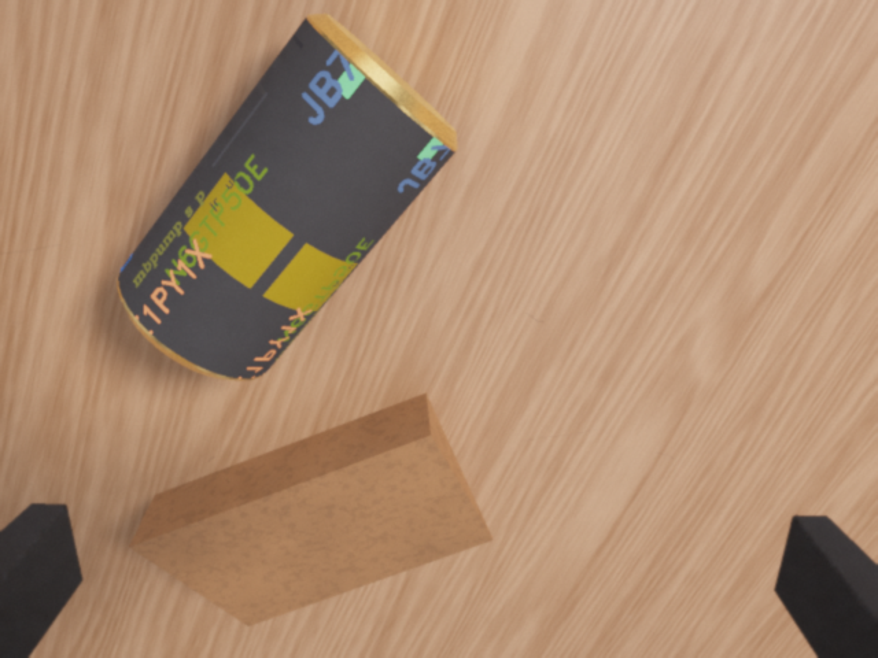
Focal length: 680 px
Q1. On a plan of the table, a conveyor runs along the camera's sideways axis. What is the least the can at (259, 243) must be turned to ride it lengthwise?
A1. 49°.

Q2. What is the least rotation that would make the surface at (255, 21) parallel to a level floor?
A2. 0°.

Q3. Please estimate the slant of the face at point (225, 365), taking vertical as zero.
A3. 61°.

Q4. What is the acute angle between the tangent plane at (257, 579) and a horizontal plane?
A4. 21°.

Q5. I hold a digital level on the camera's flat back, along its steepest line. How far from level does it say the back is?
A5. 24°.

